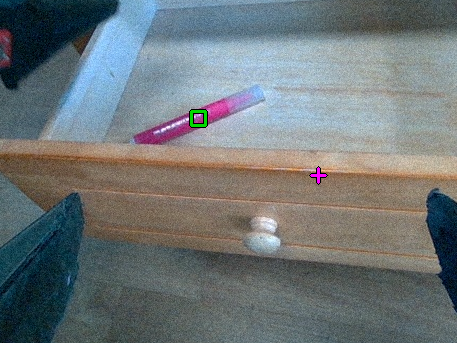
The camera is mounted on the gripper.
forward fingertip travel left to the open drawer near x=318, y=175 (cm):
10.4
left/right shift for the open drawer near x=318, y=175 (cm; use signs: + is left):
-4.9
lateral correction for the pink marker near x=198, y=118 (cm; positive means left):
+2.3
